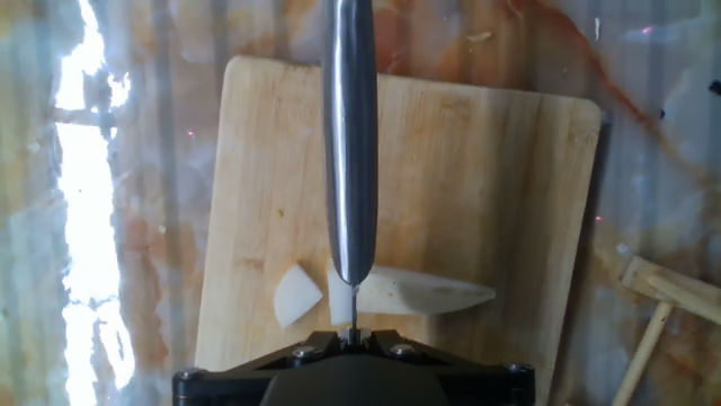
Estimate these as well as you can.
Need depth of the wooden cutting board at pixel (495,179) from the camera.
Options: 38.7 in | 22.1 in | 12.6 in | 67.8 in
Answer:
12.6 in
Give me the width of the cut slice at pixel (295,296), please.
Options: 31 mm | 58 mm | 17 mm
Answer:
31 mm
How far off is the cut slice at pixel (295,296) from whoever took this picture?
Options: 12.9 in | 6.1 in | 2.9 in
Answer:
12.9 in
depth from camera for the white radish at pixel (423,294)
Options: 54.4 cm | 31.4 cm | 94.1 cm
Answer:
31.4 cm
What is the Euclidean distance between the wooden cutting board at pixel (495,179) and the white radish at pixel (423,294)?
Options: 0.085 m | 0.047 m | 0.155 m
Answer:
0.085 m
